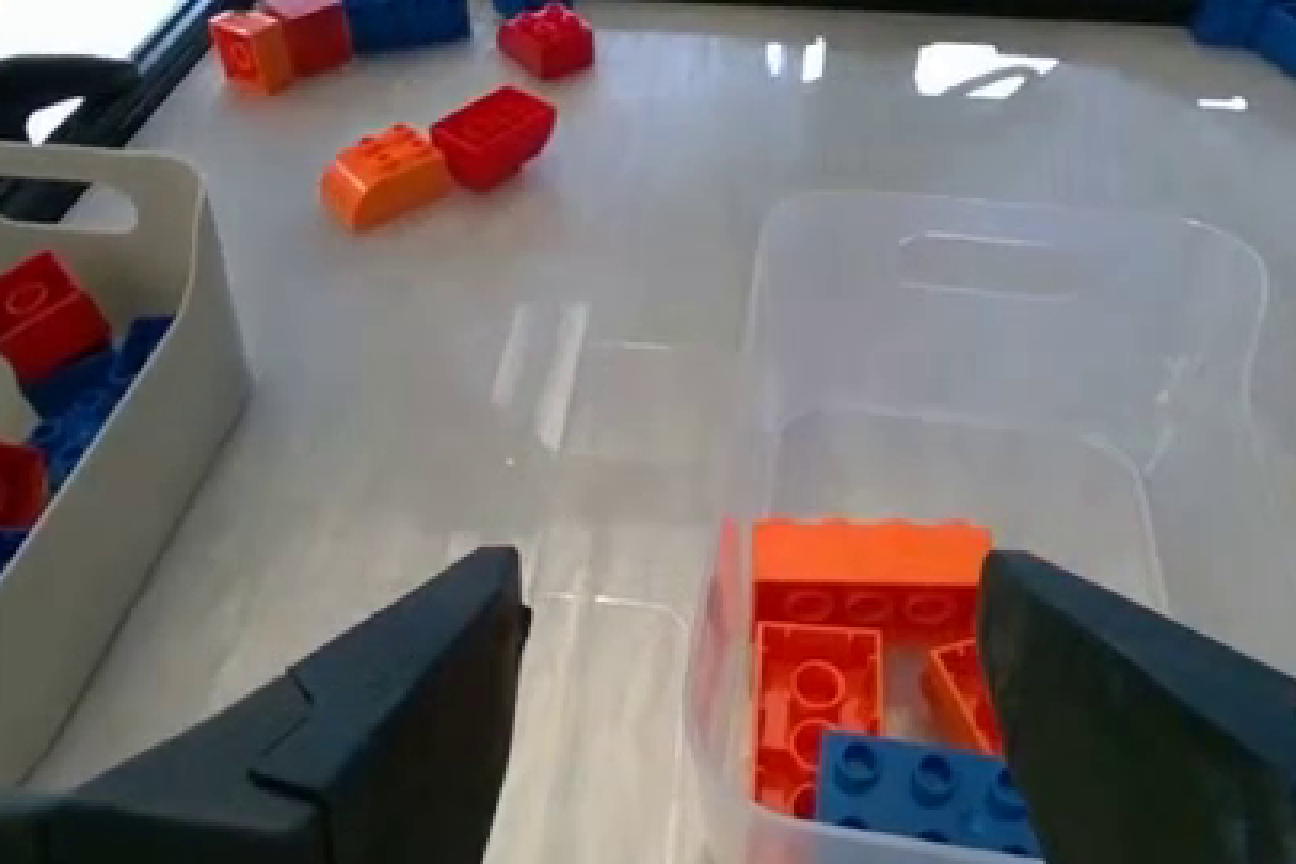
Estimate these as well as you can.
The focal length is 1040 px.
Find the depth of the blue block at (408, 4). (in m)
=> 0.535 meters
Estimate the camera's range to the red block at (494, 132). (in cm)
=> 44.9 centimeters
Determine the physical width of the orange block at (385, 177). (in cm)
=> 3.6 centimeters
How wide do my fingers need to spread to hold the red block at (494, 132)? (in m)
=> 0.037 meters
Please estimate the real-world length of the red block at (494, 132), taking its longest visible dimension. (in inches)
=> 2.1 inches
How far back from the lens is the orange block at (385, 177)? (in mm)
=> 431 millimeters
